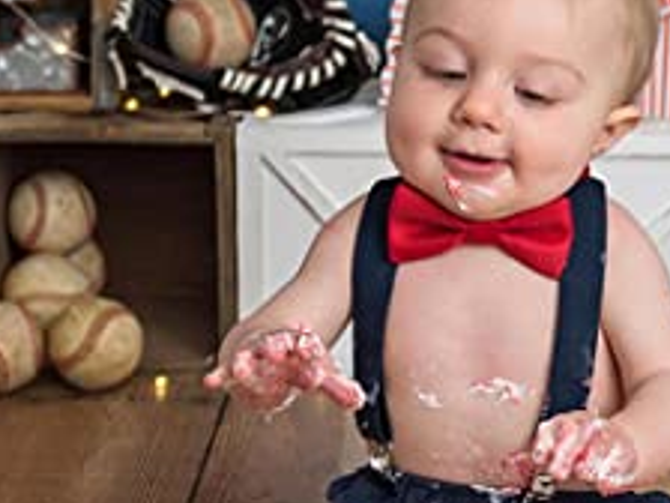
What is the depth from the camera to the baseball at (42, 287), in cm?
321.3
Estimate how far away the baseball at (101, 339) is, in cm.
312.1
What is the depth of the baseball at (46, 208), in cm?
330.3
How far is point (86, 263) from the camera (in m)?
3.38
